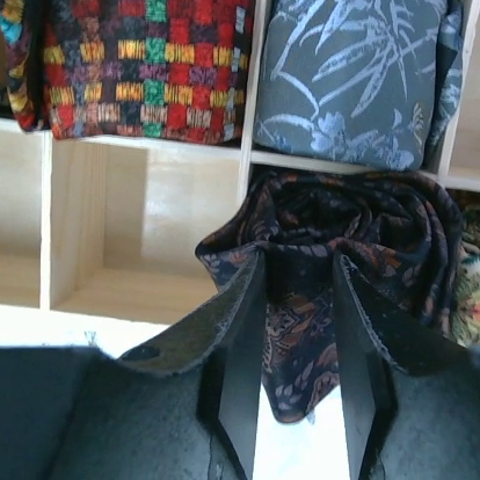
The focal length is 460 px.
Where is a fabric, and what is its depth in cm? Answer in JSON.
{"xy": [347, 88], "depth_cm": 14.3}
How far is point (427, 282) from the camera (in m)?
0.15
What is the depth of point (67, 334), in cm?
24.7
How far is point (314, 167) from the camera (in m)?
0.18
